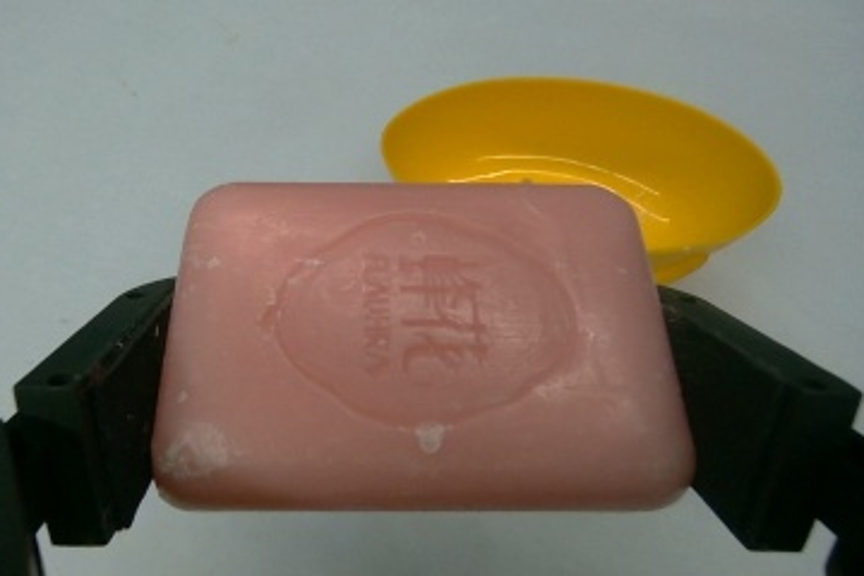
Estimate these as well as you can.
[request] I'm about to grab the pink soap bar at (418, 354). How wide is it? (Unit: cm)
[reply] 5
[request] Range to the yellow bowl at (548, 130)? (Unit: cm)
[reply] 20
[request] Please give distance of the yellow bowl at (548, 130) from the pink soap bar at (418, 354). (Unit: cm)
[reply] 16
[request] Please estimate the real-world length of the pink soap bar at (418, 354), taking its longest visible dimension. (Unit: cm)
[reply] 8
